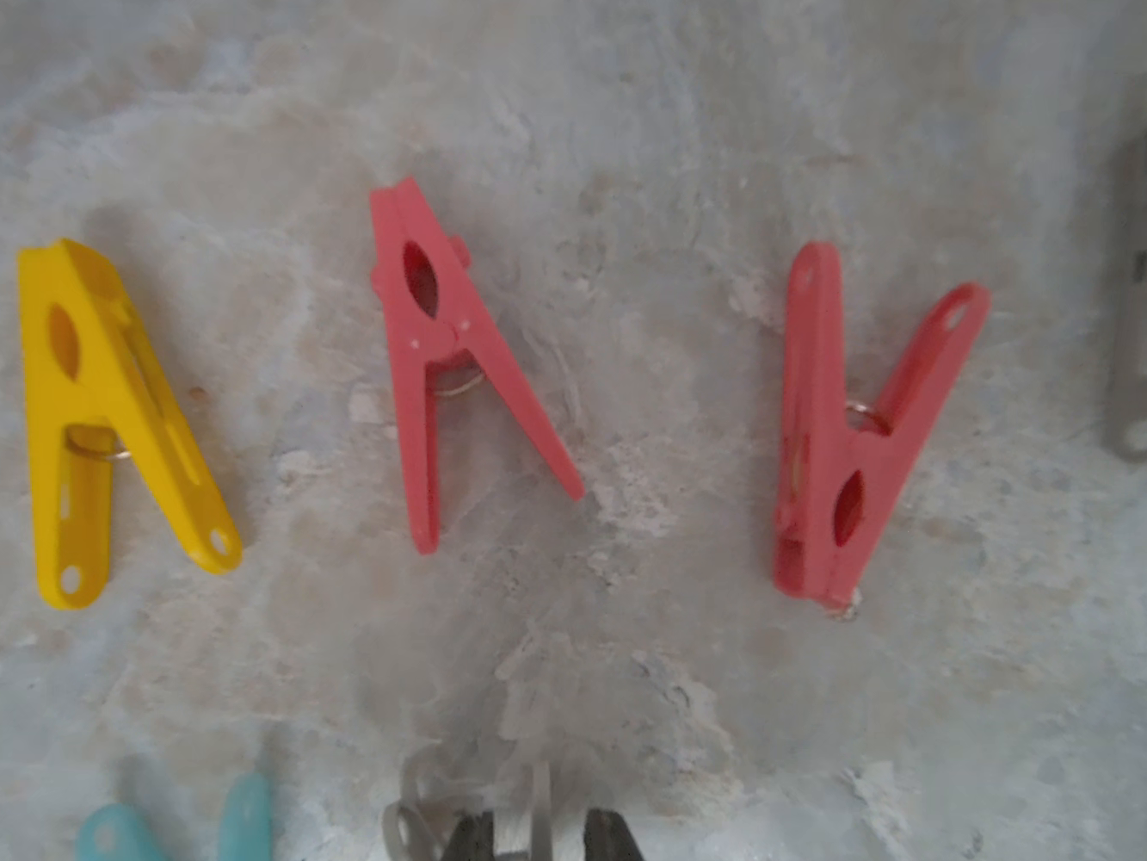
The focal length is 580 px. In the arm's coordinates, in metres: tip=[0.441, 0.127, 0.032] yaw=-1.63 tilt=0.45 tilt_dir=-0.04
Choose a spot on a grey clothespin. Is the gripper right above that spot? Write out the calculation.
Grey clothespin: pixel (539, 853)
Where the gripper would land: (542, 798)
Error right in the picture ≈ -0.001 m
Error up in the picture ≈ -0.007 m
Picture right, in the arm's axes = (cos(yaw), sin(yaw)) = (cos(-1.63), sin(-1.63)) = (-0.059, -0.998)
Picture up, in the arm's axes = (-sin(yaw), cos(yaw)) = (0.998, -0.059)
Move = error right * picture right + error up * picture up = -0.001 * (-0.059, -0.998) + (-0.007) * (0.998, -0.059) = (-0.007, 0.001) m
Goal = tip + move = (0.441, 0.127) + (-0.007, 0.001) = (0.434, 0.128) m
Length of the move = sqrt((-0.007)^2 + 0.001^2) = 0.007 m
Lined up (within 0.02 m)? 0.007 < 0.02, so yes
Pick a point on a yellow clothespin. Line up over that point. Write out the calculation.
Yellow clothespin: pixel (114, 427)
Where the gripper would land: (542, 798)
Error right in the picture ≈ -0.074 m
Error up in the picture ≈ 0.063 m
Picture right, in the arm's axes = (cos(yaw), sin(yaw)) = (cos(-1.63), sin(-1.63)) = (-0.059, -0.998)
Picture up, in the arm's axes = (-sin(yaw), cos(yaw)) = (0.998, -0.059)
Move = error right * picture right + error up * picture up = -0.074 * (-0.059, -0.998) + 0.063 * (0.998, -0.059) = (0.067, 0.070) m
Goal = tip + move = (0.441, 0.127) + (0.067, 0.070) = (0.508, 0.197) m
Length of the move = sqrt(0.067^2 + 0.070^2) = 0.097 m
Already lined up (within 0.02 m)? 0.097 >= 0.02, so no
